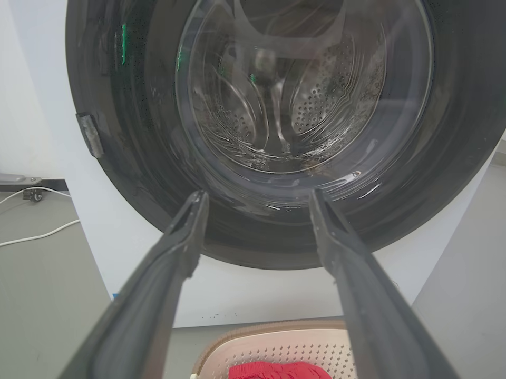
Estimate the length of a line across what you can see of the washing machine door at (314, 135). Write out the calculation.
Real span ≈ 49.2 cm
Edges: (82, 135), (501, 135)
Span in pixels = 501 − 82 = 419 px
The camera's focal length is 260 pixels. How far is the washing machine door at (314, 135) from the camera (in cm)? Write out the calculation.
Distance = focal length × real span / span in pixels = 260 × 49.2 / 419 = 30.5 cm
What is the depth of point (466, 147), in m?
0.32
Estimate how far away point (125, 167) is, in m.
0.30
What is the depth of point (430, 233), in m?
0.45
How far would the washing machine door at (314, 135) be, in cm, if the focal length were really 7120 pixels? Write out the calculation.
Distance = focal length × real span / span in pixels = 7120 × 49.2 / 419 = 836.0 cm
